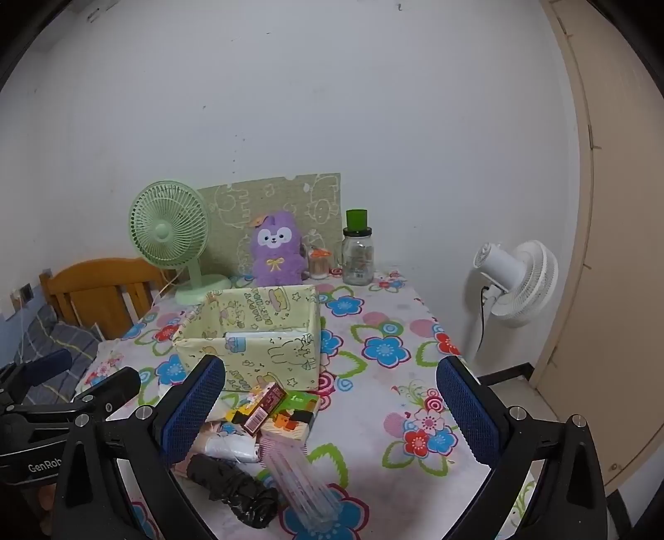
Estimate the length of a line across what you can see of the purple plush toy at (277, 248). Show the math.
Actual size: about 13.0 cm
Edge pixels: (251, 251), (299, 246)
Apparent size = sqrt((299 - 251)^2 + (251 - 246)^2) = 48 px
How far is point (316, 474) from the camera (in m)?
0.211
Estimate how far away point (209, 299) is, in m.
0.415
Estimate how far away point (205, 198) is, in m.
0.670
